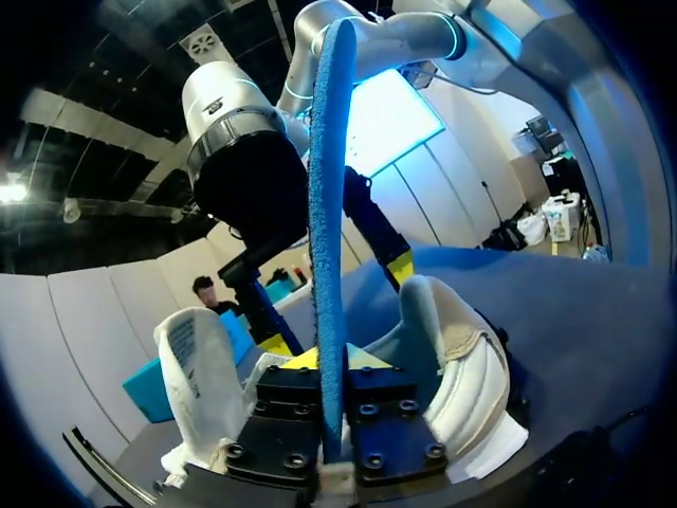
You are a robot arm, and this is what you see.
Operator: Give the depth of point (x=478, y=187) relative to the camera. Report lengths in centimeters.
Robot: 193.0 cm
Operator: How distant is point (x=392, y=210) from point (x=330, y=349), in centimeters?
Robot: 218.1 cm
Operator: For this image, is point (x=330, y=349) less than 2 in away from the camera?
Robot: no
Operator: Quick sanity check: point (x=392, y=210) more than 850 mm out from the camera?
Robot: yes
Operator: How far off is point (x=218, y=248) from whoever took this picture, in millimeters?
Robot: 2670 mm
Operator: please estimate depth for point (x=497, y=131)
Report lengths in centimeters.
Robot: 192.5 cm
